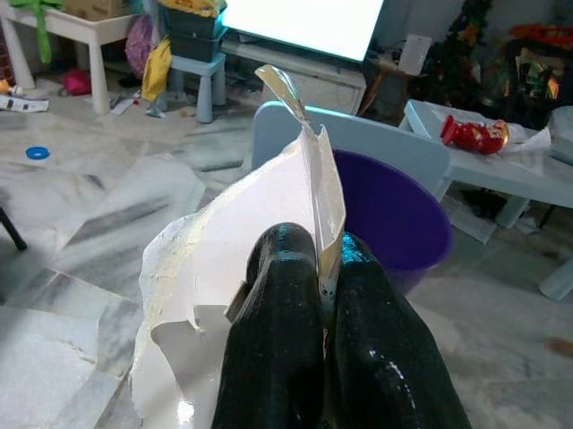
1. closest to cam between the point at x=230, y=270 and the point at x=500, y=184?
the point at x=230, y=270
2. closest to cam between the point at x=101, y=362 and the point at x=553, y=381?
the point at x=101, y=362
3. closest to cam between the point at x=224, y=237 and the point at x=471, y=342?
the point at x=224, y=237
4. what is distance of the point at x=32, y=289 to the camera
about 93.5 cm
